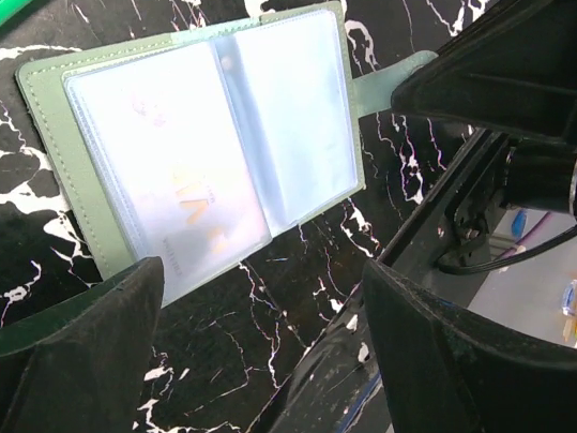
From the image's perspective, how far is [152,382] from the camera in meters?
0.187

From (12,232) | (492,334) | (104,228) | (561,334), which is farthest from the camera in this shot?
(561,334)

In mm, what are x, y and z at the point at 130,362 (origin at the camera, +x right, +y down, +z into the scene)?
(-43, 40, 112)

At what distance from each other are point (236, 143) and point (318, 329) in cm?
13.4

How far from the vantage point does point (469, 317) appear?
3.72 inches

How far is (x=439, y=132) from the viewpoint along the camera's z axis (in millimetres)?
316

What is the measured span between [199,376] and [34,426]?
0.146 metres

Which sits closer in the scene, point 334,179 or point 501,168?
point 334,179

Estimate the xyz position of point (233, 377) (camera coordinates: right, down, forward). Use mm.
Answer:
(-29, 85, 220)

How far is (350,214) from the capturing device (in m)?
0.262

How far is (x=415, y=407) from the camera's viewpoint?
3.87 inches

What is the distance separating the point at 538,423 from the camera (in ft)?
0.189

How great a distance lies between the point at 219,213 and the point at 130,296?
78 mm

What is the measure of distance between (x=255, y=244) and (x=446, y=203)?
0.203 m

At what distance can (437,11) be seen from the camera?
28.7 cm

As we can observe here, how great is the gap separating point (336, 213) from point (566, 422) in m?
0.200

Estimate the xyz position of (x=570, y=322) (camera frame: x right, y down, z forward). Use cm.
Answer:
(44.6, 16.7, 67.9)

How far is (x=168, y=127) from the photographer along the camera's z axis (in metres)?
0.163

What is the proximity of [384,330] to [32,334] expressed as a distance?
0.295 feet

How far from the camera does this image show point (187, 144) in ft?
0.556

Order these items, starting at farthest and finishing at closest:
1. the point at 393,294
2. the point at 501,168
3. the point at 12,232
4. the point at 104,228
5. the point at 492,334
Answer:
the point at 501,168, the point at 104,228, the point at 12,232, the point at 393,294, the point at 492,334

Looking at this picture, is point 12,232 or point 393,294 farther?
point 12,232

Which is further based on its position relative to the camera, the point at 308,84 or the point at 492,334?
the point at 308,84
